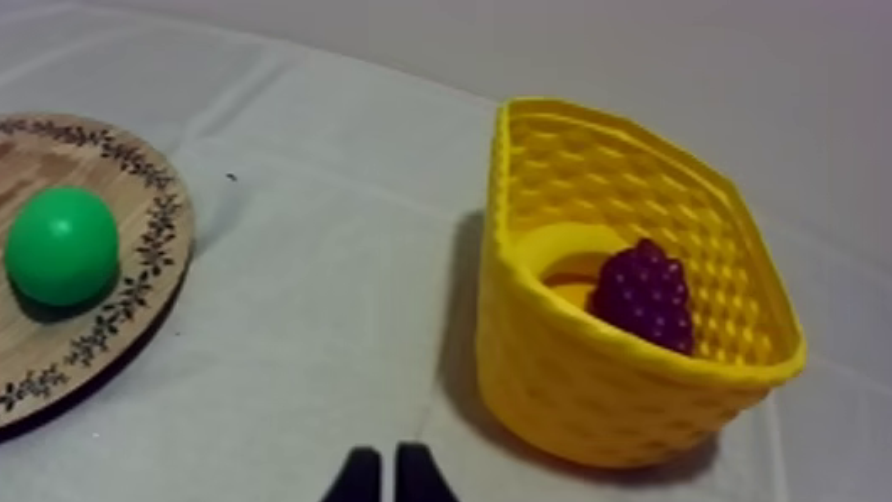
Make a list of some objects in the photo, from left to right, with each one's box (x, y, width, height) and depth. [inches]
- green ball: [3, 187, 116, 120], 11.4 in
- yellow plastic basket: [476, 98, 330, 370], 11.0 in
- purple grape bunch: [591, 239, 102, 116], 14.5 in

